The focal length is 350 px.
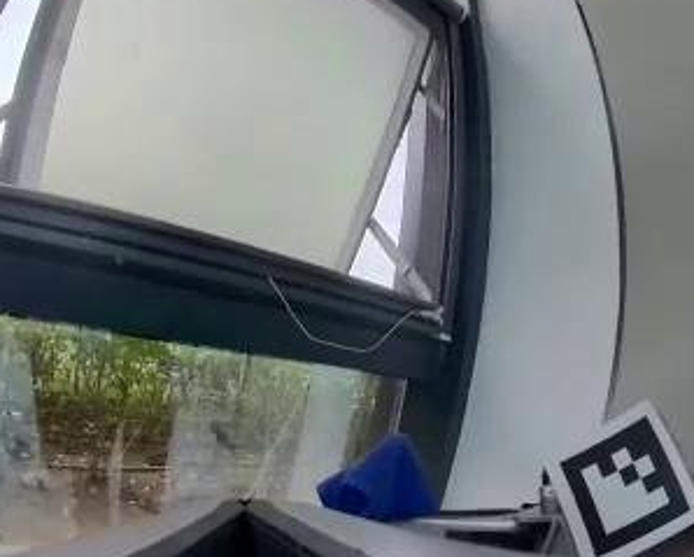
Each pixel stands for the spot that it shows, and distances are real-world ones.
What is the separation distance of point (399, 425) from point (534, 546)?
1.916 feet

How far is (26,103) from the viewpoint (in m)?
0.446

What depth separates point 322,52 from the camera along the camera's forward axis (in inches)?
29.55

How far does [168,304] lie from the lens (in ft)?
1.222

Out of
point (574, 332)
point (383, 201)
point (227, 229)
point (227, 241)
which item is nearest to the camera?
point (227, 241)

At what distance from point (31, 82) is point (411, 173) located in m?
0.808

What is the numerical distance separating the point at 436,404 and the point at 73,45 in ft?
3.139

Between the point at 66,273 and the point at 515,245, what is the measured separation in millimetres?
726

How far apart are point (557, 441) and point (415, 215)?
51.8cm

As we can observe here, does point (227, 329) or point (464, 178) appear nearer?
point (227, 329)

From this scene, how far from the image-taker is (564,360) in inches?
21.78

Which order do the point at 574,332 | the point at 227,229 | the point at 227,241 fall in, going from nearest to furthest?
the point at 227,241 < the point at 574,332 < the point at 227,229

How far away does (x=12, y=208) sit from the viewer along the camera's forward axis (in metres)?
0.256

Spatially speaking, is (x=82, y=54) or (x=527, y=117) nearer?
(x=82, y=54)

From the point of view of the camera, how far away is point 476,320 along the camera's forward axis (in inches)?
27.16

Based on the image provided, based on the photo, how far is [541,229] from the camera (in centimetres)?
64.9

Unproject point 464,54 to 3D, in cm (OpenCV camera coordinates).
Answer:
(30.0, -53.4, 81.6)

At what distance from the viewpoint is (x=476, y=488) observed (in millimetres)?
585

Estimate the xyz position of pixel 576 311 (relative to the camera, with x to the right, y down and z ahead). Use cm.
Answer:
(37.8, 4.2, 56.3)

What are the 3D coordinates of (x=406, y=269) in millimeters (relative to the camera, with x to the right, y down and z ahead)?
(129, -21, 792)

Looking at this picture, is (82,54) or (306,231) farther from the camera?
(306,231)

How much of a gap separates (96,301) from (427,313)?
0.527m

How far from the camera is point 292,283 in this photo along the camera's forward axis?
18.26 inches
